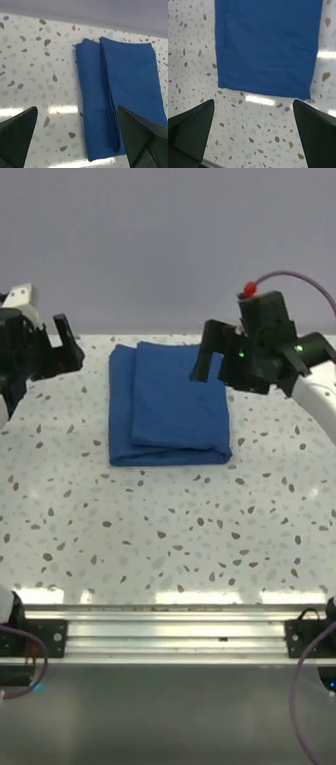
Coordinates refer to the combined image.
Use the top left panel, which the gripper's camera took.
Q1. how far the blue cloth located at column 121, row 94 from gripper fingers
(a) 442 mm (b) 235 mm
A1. b

